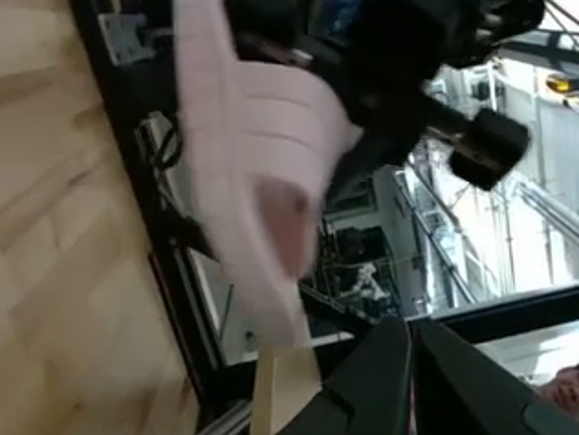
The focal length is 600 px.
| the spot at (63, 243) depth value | 19 in |
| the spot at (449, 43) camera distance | 12 in |
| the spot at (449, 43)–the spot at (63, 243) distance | 13 in |
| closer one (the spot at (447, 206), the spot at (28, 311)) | the spot at (28, 311) |
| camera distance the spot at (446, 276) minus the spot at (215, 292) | 136 in |
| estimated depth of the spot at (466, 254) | 166 in |
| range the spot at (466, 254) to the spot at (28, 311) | 161 in |
